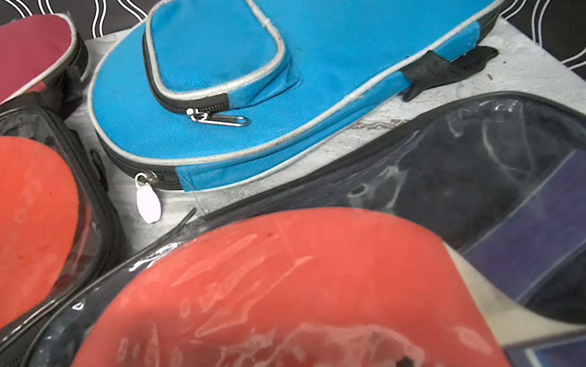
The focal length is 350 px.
In three-dimensional space, how far apart are the point at (39, 303) and the point at (148, 322)? Use cm. Leave out the unit. 5.8
camera to the point at (418, 259) distance pls
Use cm. Leave out the unit. 14.1
Estimate depth: the point at (39, 303). Use cm. Leave out the unit. 13.4
how far away is the point at (326, 56) from the camera in this shot
Use cm. Leave out the unit. 22.9
